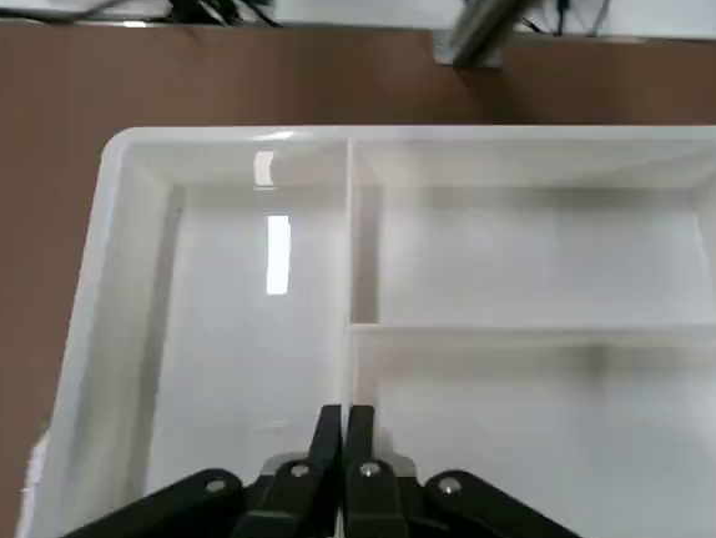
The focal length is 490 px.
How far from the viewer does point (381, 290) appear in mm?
192

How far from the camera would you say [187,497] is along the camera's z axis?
0.099 metres

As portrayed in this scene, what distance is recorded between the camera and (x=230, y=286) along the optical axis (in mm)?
198

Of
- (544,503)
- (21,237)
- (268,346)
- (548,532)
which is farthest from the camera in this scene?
(21,237)

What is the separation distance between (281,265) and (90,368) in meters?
0.077

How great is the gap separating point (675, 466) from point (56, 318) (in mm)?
522

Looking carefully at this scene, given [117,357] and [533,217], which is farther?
[533,217]

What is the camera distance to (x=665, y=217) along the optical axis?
191 mm

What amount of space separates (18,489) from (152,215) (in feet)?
1.476

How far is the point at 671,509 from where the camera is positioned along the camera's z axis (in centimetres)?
16.0

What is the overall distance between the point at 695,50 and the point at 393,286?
61.6 cm

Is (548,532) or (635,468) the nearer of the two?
(548,532)

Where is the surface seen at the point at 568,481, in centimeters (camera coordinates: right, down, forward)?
(7.4, 7.5, 16.7)

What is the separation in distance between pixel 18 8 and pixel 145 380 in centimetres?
49.9

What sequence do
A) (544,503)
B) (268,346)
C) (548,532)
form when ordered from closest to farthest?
1. (548,532)
2. (544,503)
3. (268,346)

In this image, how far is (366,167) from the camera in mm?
189

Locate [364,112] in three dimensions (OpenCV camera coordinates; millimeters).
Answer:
(8, -169, 525)

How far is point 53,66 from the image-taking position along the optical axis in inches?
19.29

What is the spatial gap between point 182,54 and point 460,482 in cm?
52.4

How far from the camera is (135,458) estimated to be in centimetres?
17.7

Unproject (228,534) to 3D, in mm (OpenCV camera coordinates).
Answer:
(-21, 44, 80)

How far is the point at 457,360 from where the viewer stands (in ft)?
0.610

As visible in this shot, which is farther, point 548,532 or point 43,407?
point 43,407
